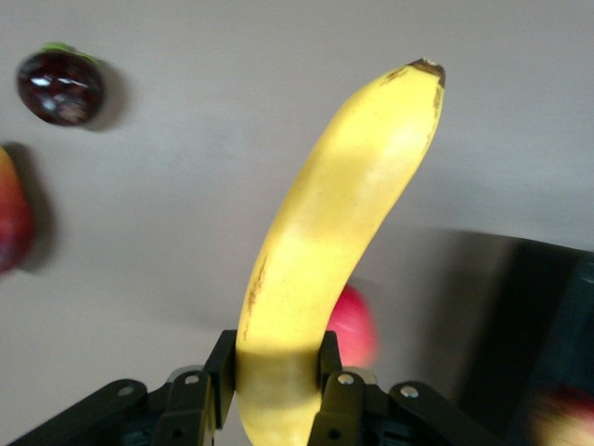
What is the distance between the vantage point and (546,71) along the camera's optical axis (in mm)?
310

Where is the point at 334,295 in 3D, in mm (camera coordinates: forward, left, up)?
(135, -13, -26)

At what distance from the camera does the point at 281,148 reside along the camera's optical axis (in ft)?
1.07

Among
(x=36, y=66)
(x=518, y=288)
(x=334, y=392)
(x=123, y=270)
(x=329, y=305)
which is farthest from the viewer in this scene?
(x=123, y=270)

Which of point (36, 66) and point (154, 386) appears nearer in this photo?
point (36, 66)

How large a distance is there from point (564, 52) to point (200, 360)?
439mm

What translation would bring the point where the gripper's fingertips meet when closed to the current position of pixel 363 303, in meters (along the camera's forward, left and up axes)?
(0.132, -0.062, 0.000)

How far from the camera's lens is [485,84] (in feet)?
1.03

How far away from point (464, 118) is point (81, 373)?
45.2cm

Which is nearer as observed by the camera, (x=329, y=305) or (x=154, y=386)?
(x=329, y=305)

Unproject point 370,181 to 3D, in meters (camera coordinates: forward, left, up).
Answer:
(0.118, -0.023, 0.015)

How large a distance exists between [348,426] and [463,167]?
0.961ft

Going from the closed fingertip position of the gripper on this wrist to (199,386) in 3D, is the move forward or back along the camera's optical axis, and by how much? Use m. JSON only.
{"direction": "back", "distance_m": 0.052}

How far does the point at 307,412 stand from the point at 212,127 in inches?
10.09

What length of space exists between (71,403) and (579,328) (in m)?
0.52

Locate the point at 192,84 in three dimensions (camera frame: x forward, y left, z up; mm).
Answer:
(317, 95, 126)

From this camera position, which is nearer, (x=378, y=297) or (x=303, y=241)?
(x=303, y=241)

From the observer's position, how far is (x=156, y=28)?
0.31 metres

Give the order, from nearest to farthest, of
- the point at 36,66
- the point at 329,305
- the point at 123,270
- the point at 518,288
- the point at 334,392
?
the point at 334,392 < the point at 329,305 < the point at 36,66 < the point at 518,288 < the point at 123,270

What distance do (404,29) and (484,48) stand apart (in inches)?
2.84

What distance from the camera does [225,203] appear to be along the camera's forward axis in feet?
1.10

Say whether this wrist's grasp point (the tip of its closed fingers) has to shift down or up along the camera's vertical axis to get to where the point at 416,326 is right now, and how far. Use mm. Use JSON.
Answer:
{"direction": "down", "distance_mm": 36}

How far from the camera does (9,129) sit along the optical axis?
0.33 metres

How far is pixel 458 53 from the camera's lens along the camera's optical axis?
12.15 inches

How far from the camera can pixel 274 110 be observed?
1.048ft

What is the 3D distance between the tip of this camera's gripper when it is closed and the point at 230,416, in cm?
26.0

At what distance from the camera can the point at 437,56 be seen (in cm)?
30.9
